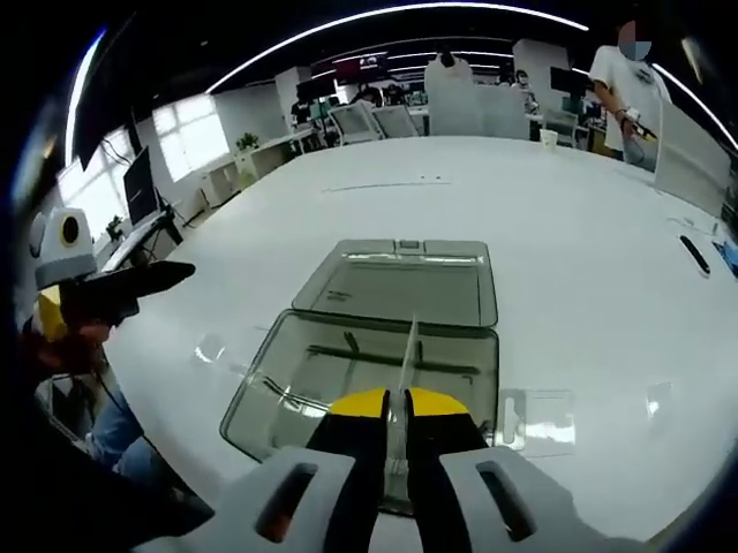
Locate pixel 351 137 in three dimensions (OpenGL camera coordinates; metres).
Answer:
(-0.369, 1.456, -2.132)

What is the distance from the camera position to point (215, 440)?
142mm

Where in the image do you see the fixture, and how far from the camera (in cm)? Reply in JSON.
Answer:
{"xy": [346, 375], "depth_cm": 18.6}

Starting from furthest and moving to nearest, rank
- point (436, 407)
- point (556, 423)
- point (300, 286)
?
point (300, 286)
point (556, 423)
point (436, 407)

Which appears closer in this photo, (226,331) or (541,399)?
(541,399)

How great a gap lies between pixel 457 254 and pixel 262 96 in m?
6.722

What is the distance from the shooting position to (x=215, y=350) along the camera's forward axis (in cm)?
22.2

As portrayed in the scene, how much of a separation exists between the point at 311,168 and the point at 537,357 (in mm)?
857

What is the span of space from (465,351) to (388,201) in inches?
13.17

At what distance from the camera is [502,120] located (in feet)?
2.740

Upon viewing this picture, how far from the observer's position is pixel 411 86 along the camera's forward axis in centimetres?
401.0

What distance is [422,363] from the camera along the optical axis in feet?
0.595

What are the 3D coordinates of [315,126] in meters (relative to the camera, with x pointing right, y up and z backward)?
(-1.279, 2.759, -3.537)

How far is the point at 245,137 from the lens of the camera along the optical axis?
3312 mm

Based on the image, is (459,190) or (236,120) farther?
(236,120)

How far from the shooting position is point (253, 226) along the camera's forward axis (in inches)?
18.42

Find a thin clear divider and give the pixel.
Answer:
(407, 351)

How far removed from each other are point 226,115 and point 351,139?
404.3 cm

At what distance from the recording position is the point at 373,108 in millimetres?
1618
